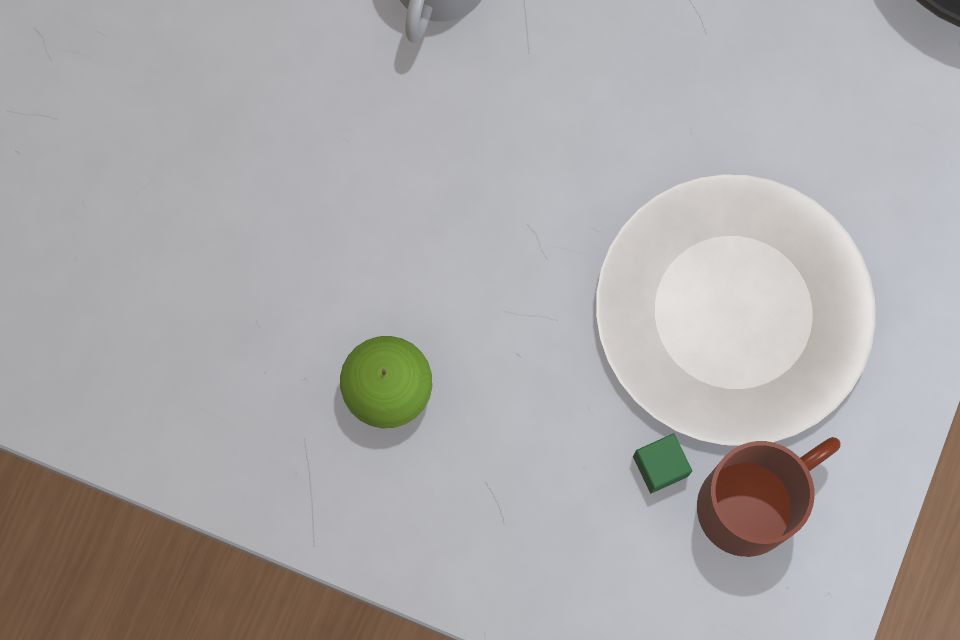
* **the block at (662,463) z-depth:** 1.26 meters
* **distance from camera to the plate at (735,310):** 1.31 meters
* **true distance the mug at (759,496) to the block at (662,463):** 0.08 meters
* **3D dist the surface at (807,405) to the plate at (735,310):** 0.09 meters
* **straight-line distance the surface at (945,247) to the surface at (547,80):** 0.32 meters
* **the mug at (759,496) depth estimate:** 1.28 meters
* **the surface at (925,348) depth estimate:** 1.31 meters
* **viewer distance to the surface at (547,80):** 1.35 meters
